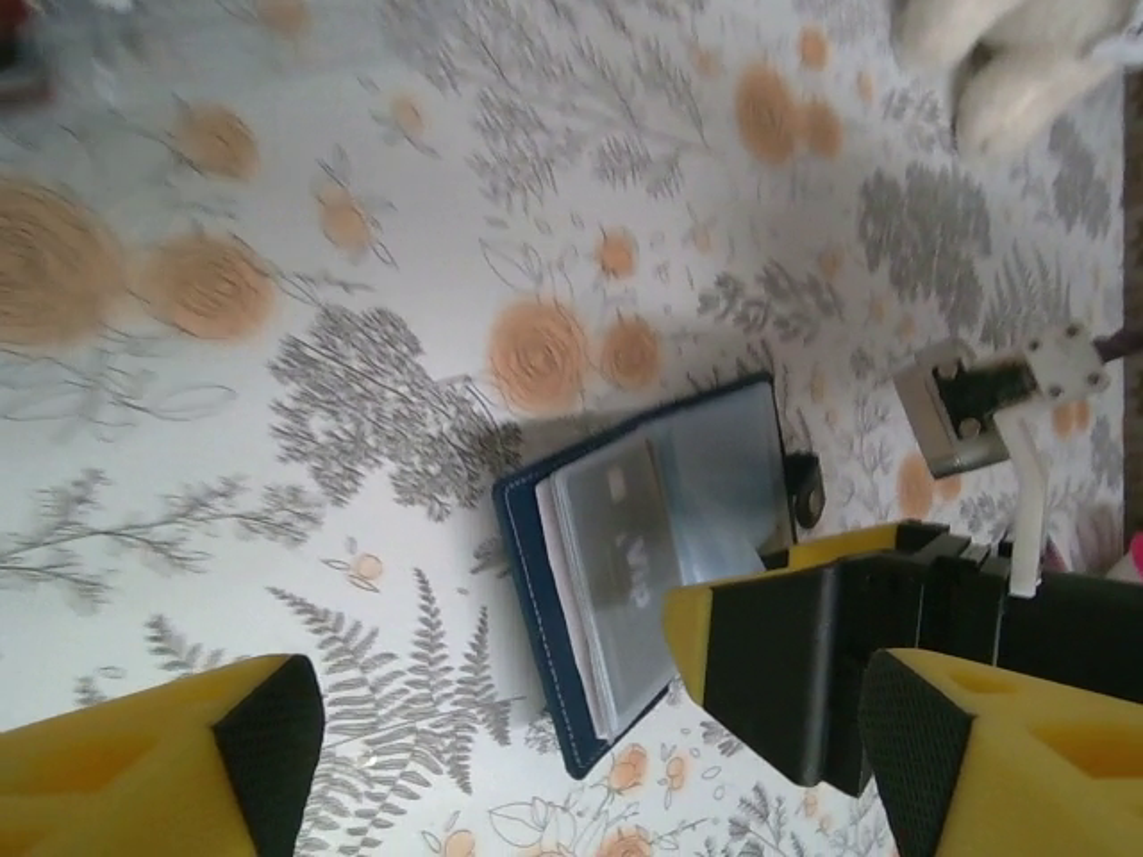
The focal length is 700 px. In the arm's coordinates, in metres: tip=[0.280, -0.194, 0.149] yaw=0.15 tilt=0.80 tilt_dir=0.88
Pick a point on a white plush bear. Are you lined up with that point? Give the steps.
White plush bear: pixel (1054, 49)
Going straight down, the gripper lands at: (307, 569)
Error right in the picture ≈ 0.368 m
Error up in the picture ≈ 0.250 m
Picture right, in the arm's axes = (cos(yaw), sin(yaw)) = (cos(0.15), sin(0.15)) = (0.989, 0.149)
Picture up, in the arm's axes = (-sin(yaw), cos(yaw)) = (-0.149, 0.989)
Move = error right × picture right + error up × picture up = 0.368 × (0.989, 0.149) + 0.250 × (-0.149, 0.989) = (0.327, 0.302) m
Goal = tip + move = (0.280, -0.194) + (0.327, 0.302) = (0.607, 0.108) m
Distance to move = √(0.327² + 0.302²) = 0.445 m
Lined up (within 0.02 m)? 0.445 ≥ 0.02, so no
